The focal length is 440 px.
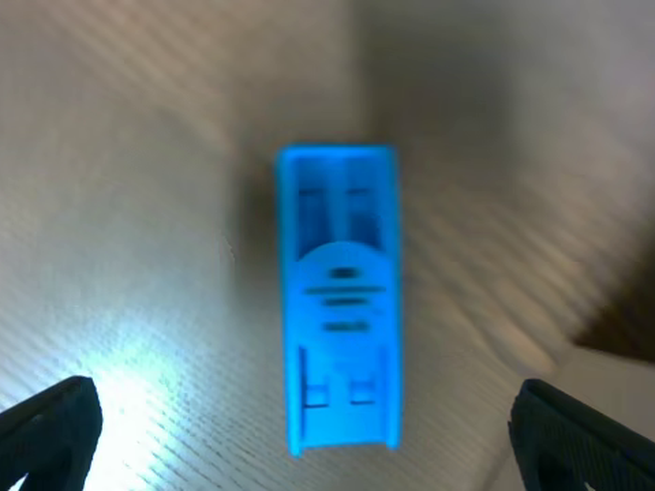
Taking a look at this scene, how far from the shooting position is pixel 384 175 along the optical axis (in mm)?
210

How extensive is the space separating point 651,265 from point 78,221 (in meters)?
0.31

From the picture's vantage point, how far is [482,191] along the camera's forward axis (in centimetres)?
24.1

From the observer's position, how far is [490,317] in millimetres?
240

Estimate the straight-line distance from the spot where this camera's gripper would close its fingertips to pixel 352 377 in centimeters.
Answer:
12.5

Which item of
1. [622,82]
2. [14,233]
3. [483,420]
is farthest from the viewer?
[622,82]

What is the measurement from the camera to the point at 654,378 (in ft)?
0.65

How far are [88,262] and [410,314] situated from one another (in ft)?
0.53

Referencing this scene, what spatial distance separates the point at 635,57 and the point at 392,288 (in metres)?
0.20

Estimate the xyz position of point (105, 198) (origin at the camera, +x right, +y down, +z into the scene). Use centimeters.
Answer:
(-10.6, -2.3, 20.5)

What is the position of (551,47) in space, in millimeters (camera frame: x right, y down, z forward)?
(124, -110, 250)

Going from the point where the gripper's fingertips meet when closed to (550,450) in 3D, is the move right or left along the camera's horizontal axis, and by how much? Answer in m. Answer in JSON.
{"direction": "right", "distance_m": 0.048}

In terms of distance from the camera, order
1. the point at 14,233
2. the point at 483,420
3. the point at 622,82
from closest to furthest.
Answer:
the point at 14,233
the point at 483,420
the point at 622,82

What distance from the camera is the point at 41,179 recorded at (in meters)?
0.20

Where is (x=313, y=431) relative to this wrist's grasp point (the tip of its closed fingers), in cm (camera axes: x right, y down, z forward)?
(-0.1, 5.6, 11.8)

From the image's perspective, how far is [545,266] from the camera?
24.6 cm

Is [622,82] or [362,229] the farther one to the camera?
[622,82]

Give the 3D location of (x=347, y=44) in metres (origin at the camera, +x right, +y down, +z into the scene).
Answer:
(0.010, -0.104, 0.229)

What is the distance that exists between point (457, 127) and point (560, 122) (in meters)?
0.06

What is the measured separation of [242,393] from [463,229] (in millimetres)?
141

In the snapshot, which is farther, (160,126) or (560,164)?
(560,164)

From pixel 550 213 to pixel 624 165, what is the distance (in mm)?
54

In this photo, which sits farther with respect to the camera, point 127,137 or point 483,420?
point 483,420

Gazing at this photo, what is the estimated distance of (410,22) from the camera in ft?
0.77

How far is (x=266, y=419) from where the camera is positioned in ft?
0.71

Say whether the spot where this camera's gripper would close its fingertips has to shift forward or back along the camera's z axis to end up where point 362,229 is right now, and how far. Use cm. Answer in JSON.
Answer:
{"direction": "forward", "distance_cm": 11.0}

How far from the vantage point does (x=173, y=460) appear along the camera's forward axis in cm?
20.9
